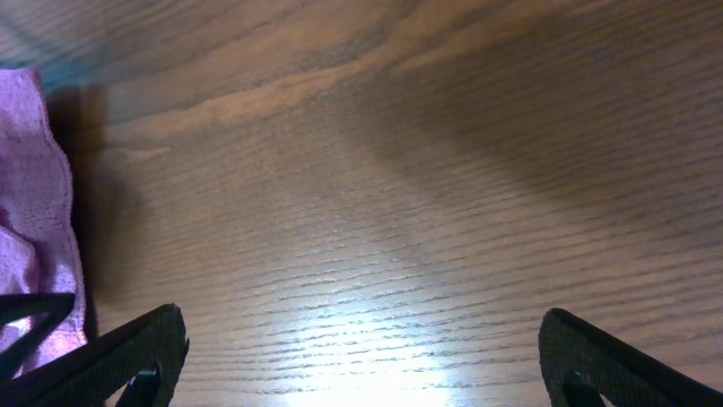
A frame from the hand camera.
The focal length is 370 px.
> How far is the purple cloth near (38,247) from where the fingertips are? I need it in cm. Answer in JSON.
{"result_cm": 25.4}
